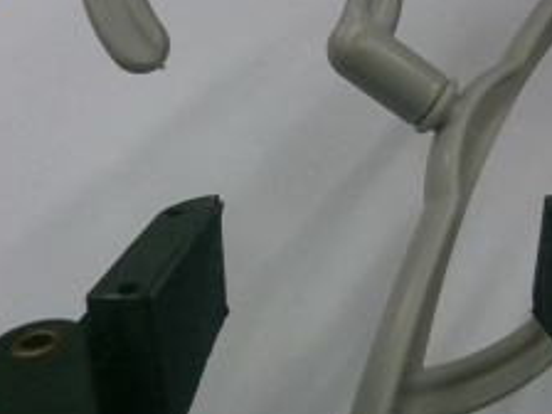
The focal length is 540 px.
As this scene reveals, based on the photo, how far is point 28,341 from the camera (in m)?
0.07

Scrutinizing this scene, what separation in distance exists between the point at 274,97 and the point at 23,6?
196mm

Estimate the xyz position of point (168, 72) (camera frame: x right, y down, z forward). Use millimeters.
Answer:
(-59, -75, 304)

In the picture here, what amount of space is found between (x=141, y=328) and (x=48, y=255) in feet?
0.62

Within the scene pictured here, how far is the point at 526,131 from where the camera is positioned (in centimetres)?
24.1

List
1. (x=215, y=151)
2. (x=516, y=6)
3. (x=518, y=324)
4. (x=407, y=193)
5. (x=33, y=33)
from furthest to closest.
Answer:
(x=33, y=33)
(x=516, y=6)
(x=215, y=151)
(x=407, y=193)
(x=518, y=324)

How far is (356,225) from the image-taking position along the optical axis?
22.7 cm

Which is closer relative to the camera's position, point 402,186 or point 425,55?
point 402,186

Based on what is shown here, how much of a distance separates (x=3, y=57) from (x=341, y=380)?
0.28m

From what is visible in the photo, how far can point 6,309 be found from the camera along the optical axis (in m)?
0.23

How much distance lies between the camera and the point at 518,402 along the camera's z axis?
175 mm

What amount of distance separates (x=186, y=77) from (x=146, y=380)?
0.25 metres

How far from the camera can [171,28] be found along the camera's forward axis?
32.8 cm

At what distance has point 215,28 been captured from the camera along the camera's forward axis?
0.32 metres

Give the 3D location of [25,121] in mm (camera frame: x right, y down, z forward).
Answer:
(-131, -45, 297)

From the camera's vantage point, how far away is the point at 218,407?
193mm

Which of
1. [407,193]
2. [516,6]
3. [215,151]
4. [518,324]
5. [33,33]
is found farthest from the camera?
[33,33]

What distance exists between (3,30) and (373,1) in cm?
31.0

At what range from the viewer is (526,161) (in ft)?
0.76

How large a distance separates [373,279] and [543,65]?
0.15 meters

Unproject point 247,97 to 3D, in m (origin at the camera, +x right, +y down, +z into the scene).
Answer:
(-0.014, -0.058, 0.284)

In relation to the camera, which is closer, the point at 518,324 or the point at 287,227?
the point at 518,324

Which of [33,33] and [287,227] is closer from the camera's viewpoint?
[287,227]
